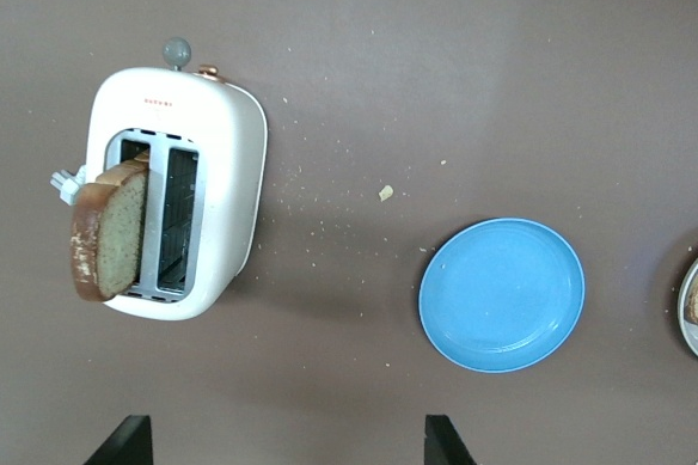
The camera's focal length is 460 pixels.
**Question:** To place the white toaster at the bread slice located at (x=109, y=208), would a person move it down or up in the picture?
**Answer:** down

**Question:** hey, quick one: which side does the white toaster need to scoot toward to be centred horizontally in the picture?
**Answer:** right

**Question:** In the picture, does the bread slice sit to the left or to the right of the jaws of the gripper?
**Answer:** left

